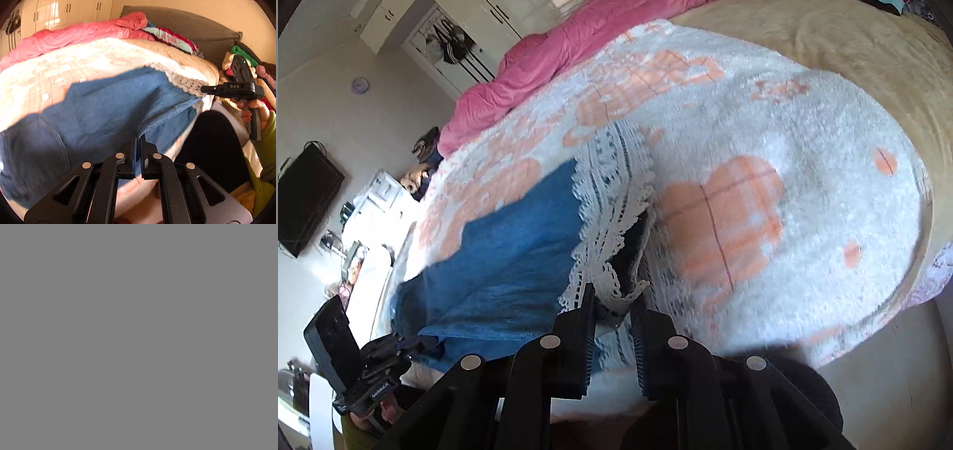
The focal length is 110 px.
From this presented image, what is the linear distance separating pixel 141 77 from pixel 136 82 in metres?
0.024

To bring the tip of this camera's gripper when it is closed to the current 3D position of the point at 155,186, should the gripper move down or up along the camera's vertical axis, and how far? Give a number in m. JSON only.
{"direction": "down", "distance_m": 0.079}

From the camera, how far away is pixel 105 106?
0.599 feet

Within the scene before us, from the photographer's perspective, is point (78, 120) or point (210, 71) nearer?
point (78, 120)

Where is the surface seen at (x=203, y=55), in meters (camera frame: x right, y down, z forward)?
(0.794, -0.667, 0.977)

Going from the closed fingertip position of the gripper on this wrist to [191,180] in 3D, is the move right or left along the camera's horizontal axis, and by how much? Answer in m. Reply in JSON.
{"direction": "right", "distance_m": 0.034}

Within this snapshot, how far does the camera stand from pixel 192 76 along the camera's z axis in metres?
0.382

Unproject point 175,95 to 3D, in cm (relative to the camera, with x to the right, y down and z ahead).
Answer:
(8.3, -3.2, 22.4)

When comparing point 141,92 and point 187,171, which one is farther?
point 141,92

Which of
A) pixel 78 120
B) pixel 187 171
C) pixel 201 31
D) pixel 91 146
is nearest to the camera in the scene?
pixel 187 171

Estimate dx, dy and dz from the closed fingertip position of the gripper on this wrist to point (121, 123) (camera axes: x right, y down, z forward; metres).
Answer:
(-0.026, -0.014, 0.035)

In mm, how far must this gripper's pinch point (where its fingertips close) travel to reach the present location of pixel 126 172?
67

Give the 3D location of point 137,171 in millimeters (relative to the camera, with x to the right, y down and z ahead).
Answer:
(0, 74, 115)

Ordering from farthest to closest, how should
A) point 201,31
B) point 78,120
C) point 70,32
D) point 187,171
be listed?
point 201,31, point 70,32, point 78,120, point 187,171

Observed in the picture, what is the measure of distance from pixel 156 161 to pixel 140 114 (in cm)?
11.5

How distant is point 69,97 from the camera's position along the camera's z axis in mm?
175

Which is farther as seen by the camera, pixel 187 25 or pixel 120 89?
pixel 187 25

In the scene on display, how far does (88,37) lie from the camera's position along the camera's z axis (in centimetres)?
61.4

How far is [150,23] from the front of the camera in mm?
1222

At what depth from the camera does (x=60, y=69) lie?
0.282 metres

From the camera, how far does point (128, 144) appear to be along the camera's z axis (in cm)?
10.0

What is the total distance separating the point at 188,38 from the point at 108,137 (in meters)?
1.494

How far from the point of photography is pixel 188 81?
0.254 m

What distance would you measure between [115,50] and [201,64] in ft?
1.978

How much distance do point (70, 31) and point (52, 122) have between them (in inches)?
32.21

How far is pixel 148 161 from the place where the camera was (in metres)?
0.075

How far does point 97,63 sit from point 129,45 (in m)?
0.358
